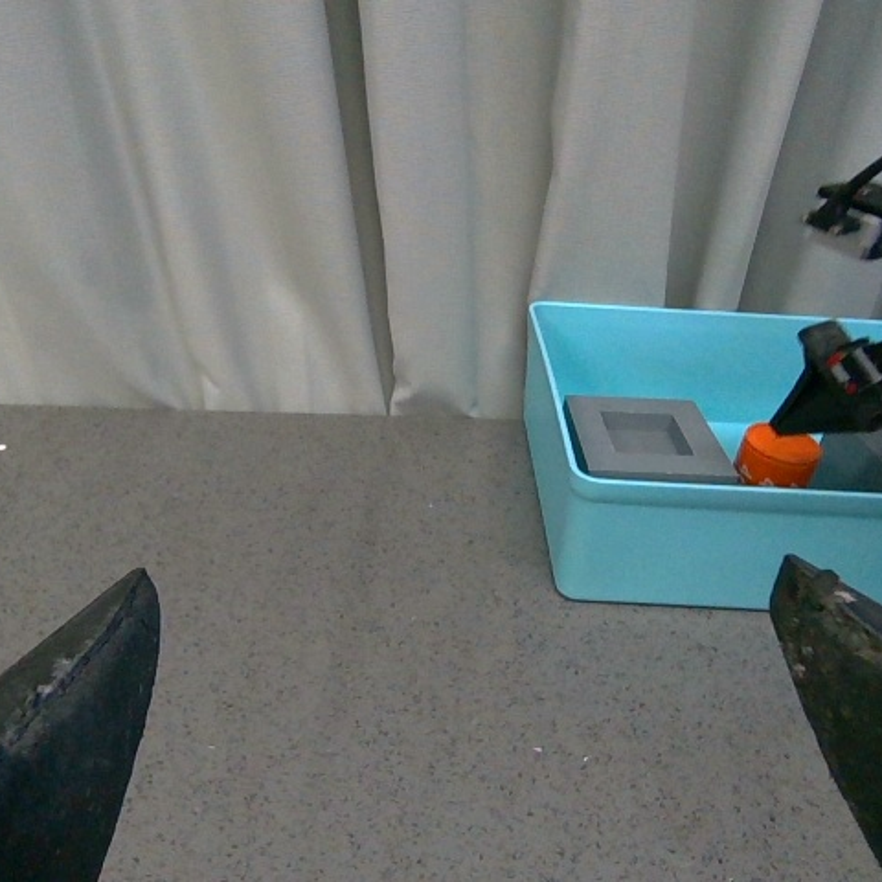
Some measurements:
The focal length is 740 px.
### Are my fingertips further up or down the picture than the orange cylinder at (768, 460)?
In the picture, the fingertips appear further down.

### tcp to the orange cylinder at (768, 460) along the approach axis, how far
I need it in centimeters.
About 32.6 centimeters, forward only.

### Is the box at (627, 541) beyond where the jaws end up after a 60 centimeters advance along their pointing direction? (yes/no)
No.

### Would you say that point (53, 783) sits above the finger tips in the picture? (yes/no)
No.

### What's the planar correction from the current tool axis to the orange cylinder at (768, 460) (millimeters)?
You'd move 237 millimeters right and 173 millimeters down.

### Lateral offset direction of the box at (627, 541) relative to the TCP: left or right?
It's right for the box at (627, 541).

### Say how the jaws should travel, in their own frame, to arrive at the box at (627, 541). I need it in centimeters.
Go 13.0 centimeters right, 18.9 centimeters down and 26.3 centimeters forward.

